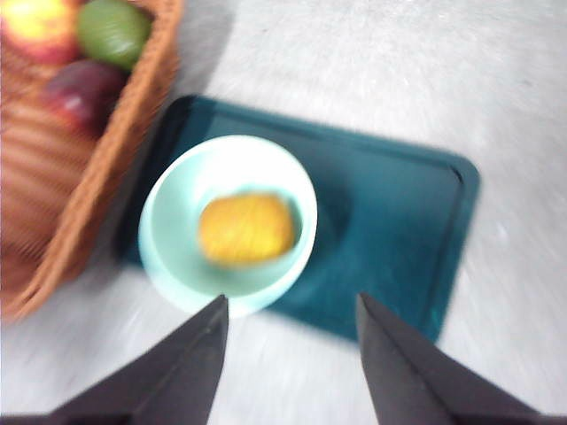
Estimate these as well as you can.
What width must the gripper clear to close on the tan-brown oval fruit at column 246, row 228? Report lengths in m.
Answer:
About 0.068 m.
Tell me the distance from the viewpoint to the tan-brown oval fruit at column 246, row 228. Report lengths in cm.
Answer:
Estimated at 27.2 cm.
